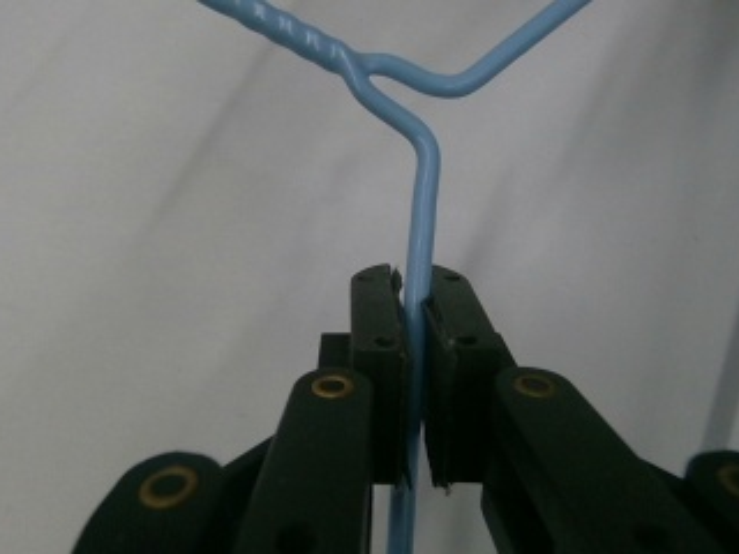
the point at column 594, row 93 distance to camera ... 15 cm
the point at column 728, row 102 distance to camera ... 14 cm
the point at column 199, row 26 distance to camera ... 17 cm
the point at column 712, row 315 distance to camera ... 13 cm
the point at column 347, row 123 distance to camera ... 15 cm
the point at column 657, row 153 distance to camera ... 14 cm
